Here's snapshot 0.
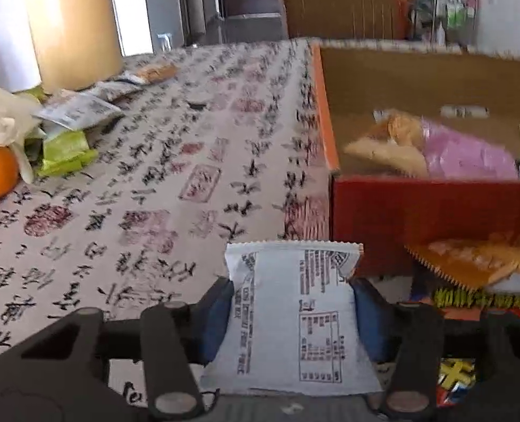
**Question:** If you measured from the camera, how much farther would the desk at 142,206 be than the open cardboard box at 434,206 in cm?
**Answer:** 11.1 cm.

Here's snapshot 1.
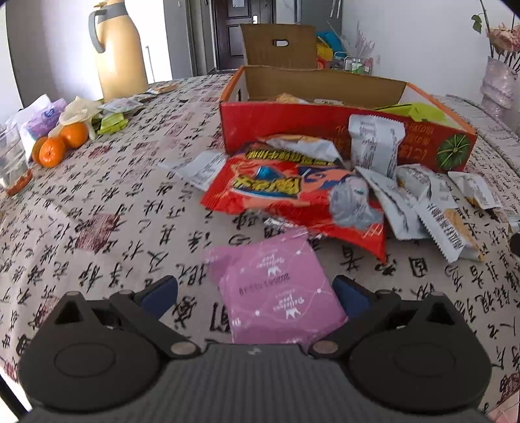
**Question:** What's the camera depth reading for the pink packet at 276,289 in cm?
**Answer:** 12.9 cm.

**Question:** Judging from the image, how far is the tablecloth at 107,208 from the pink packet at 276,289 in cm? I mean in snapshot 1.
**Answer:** 19.5 cm.

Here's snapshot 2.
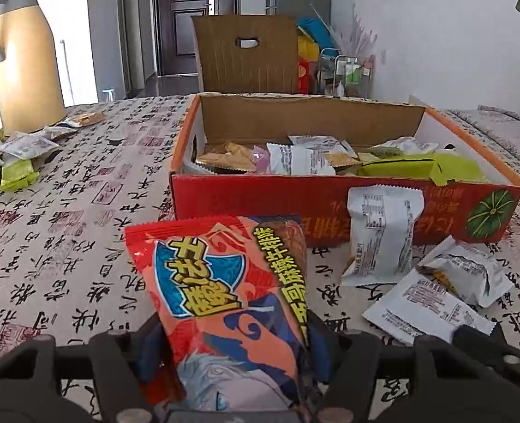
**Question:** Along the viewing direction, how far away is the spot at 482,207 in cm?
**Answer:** 26.9 cm.

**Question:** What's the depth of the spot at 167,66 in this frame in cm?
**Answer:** 431.5 cm.

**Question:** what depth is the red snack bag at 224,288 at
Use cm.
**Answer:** 14.7 cm.

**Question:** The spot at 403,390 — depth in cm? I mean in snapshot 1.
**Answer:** 3.7 cm.

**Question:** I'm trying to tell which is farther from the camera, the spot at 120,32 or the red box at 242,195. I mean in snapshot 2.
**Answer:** The spot at 120,32.

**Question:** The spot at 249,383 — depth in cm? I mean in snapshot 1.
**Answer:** 4.6 cm.

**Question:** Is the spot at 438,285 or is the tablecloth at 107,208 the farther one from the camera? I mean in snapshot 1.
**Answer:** The tablecloth at 107,208.

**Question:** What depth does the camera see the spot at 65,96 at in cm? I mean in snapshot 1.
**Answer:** 230.1 cm.

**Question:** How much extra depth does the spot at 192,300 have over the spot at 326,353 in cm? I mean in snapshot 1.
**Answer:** 9.3 cm.

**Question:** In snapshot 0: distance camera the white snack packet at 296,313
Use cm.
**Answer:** 12.5 cm.

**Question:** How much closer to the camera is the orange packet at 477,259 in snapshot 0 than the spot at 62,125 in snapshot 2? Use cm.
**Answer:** 38.4 cm.

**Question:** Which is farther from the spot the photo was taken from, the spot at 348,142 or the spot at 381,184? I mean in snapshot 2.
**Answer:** The spot at 348,142.

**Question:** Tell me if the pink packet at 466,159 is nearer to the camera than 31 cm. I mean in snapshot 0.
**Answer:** Yes.

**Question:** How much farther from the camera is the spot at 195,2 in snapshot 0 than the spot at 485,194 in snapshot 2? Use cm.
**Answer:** 317.3 cm.

